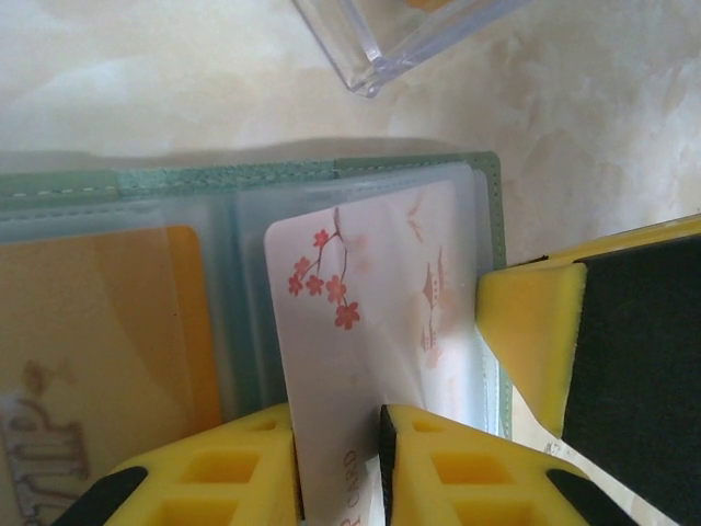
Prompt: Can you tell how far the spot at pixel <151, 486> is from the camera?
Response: 2.3 inches

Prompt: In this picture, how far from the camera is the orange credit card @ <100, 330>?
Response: 2.9 inches

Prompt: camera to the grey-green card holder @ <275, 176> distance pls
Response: 3.6 inches

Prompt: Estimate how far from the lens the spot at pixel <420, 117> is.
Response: 4.4 inches

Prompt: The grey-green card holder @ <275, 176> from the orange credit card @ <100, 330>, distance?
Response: 1.7 inches

